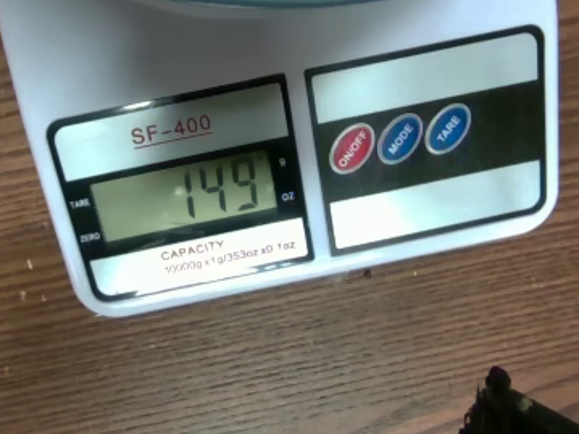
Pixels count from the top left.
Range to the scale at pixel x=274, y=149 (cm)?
15.1 centimetres from the camera.
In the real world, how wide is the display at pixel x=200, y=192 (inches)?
About 0.7 inches.
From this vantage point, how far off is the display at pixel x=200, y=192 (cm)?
Close to 15.4 centimetres.
